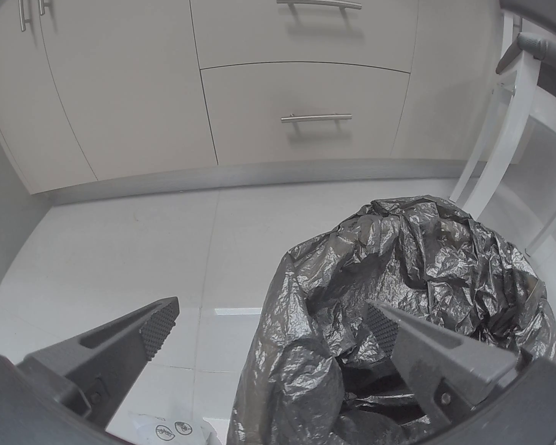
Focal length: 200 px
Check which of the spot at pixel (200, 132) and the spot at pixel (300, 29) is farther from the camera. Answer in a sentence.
I think the spot at pixel (200, 132).
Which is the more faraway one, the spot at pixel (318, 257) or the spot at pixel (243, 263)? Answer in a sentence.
That would be the spot at pixel (243, 263).
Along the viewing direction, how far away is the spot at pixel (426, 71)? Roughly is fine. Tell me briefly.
Roughly 0.31 metres from the viewpoint.
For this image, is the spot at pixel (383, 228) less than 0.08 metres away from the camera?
no
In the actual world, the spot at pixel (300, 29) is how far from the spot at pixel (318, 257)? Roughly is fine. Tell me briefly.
Around 0.39 metres.
